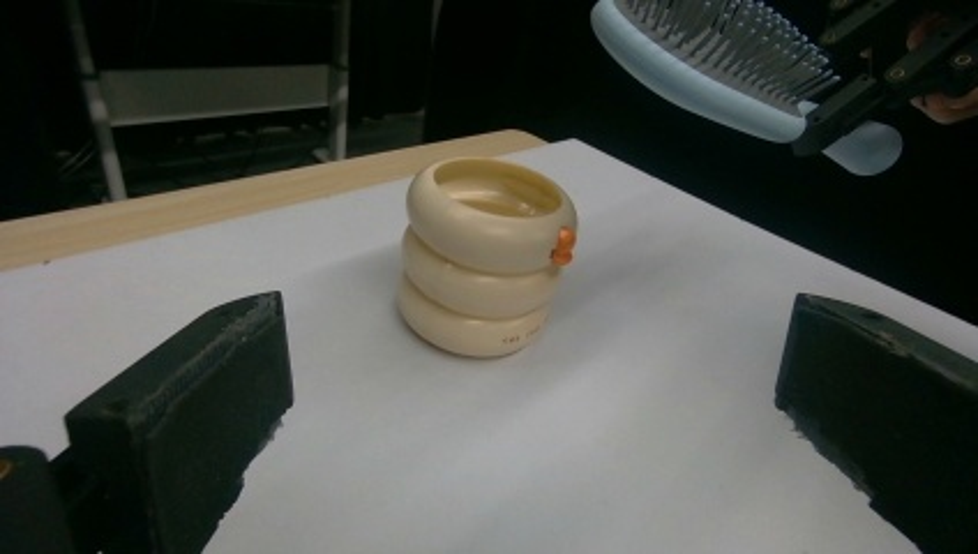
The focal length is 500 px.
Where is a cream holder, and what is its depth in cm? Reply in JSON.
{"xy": [490, 234], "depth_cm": 26.4}
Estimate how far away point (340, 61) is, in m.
1.692
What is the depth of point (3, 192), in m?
1.148
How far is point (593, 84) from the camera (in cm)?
145.0
